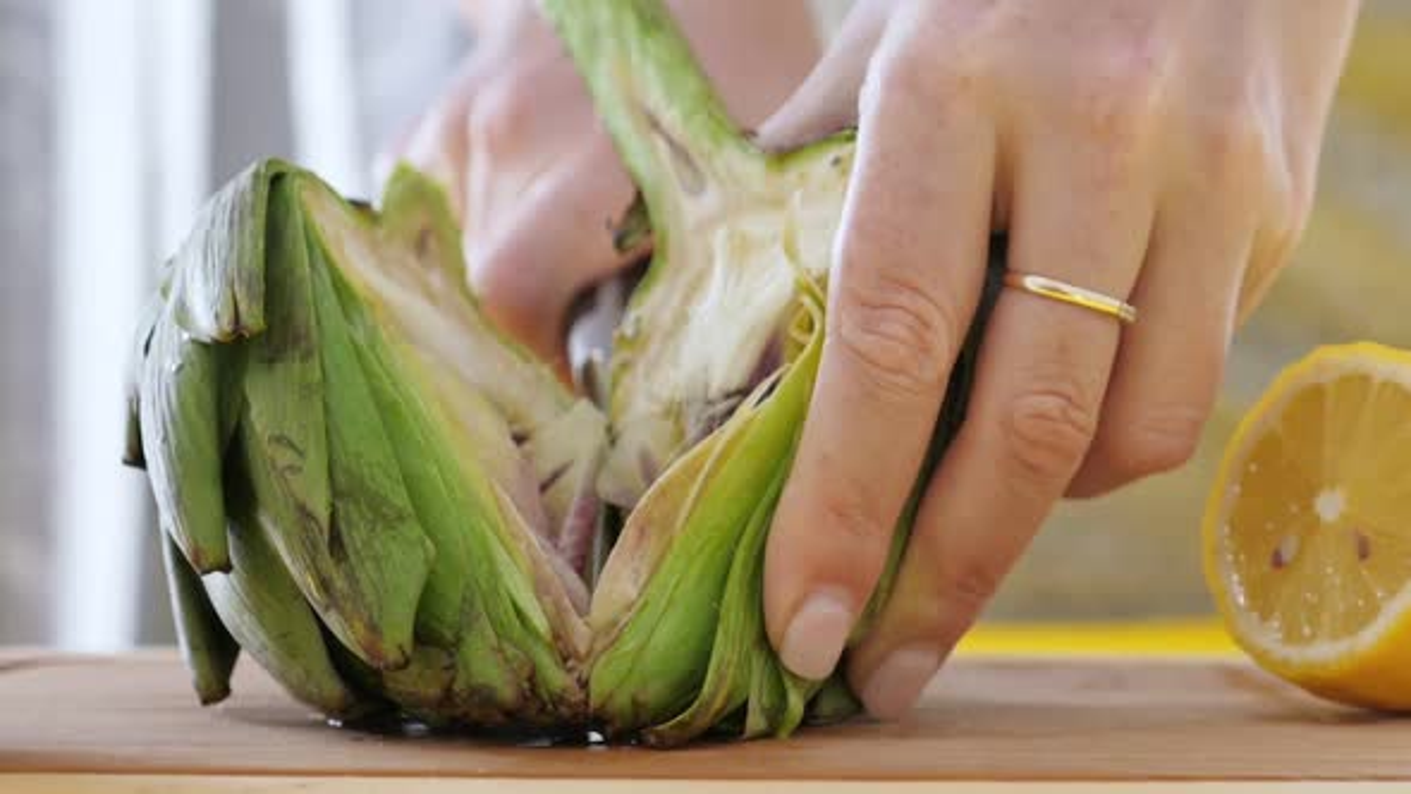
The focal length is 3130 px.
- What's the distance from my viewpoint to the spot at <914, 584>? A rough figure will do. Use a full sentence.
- Seen from the camera, the spot at <914, 584> lies at a depth of 459 millimeters.
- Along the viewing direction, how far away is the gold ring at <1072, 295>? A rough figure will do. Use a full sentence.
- Seen from the camera, the gold ring at <1072, 295> lies at a depth of 446 millimeters.
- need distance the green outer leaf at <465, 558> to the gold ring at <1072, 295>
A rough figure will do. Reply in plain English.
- Straight-line distance, the green outer leaf at <465, 558> to the gold ring at <1072, 295>: 95 millimeters.
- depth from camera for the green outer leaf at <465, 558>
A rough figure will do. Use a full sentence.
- The range from the camera to the green outer leaf at <465, 558> is 428 millimeters.
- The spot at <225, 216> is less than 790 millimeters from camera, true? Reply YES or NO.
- YES
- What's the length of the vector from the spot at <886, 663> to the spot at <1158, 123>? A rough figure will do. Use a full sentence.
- A straight line from the spot at <886, 663> to the spot at <1158, 123> would be 88 millimeters long.
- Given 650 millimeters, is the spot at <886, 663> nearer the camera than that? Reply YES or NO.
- YES
